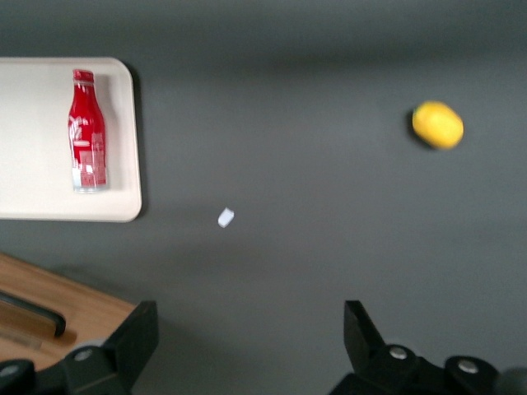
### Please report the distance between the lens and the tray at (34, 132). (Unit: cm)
The depth is 53.8 cm.

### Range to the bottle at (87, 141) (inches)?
Close to 19.9 in.

